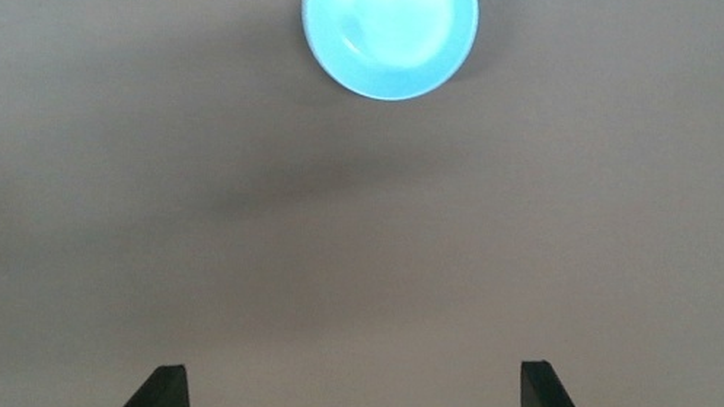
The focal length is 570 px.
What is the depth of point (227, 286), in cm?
52.3
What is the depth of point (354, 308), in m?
0.527
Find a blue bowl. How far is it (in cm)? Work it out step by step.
Pixel: (389, 10)
Endpoints: (302, 10), (478, 10)
Size in the image = 478 - 302 = 176 px
Physical size ≈ 12.5 cm
Distance = focal length · physical size / size in the image = 570 · 12.5 / 176 = 40.5 cm
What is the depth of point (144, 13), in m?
0.438
